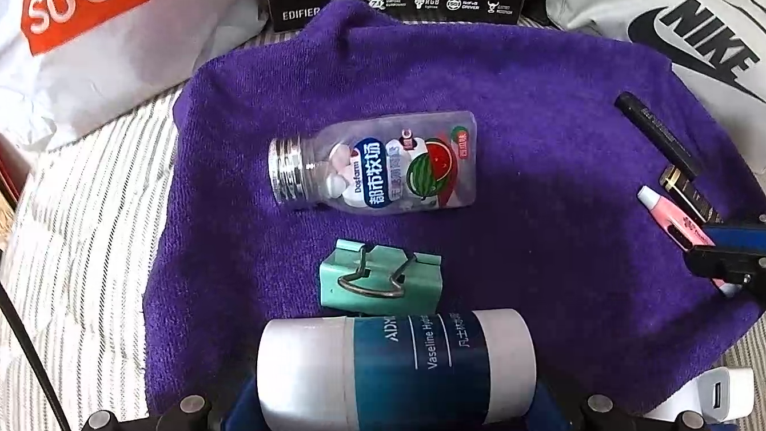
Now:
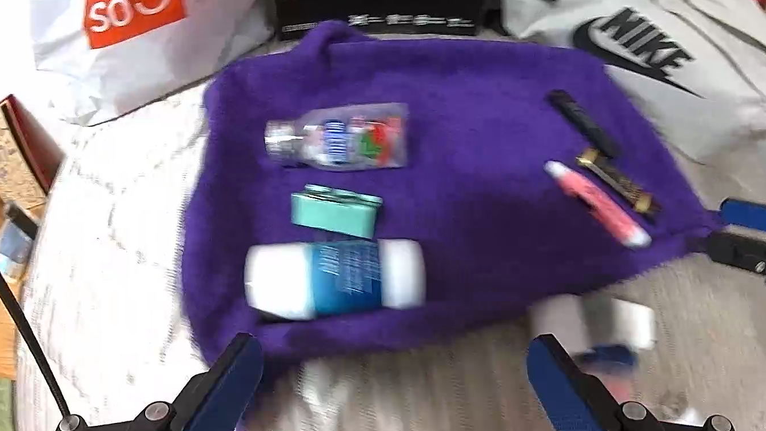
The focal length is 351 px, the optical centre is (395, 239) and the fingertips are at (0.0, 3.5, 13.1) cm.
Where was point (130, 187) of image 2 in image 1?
[89, 238]
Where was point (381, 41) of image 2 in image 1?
[413, 26]
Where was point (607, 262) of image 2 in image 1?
[714, 322]
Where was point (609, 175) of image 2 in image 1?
[693, 201]
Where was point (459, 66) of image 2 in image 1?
[511, 59]
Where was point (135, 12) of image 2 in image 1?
[80, 0]
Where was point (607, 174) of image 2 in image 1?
[691, 199]
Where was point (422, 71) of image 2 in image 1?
[468, 65]
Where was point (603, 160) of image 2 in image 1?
[686, 182]
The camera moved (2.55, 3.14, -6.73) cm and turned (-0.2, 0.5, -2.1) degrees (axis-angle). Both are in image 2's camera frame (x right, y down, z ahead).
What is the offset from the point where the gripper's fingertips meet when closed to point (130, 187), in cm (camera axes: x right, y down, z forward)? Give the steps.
Same point in image 1: (89, 238)
Lens distortion: too large to triangulate
Estimated depth ≈ 20.8 cm
Right of the camera ≈ -20.1 cm
Down from the camera ≈ -4.0 cm
From the fingertips = (right, down, depth) − fingertips = (-20.1, -4.0, 20.8) − (0.0, 3.5, 13.1) = (-20.1, -7.5, 7.7) cm
Between the fingers? no
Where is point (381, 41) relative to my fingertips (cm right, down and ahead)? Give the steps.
Same point in image 1: (413, 26)
Lens distortion: too large to triangulate
Estimated depth ≈ 24.2 cm
Right of the camera ≈ -1.1 cm
Down from the camera ≈ -15.5 cm
From the fingertips = (right, down, depth) − fingertips = (-1.1, -15.5, 24.2) − (0.0, 3.5, 13.1) = (-1.1, -19.0, 11.1) cm
Between the fingers? no
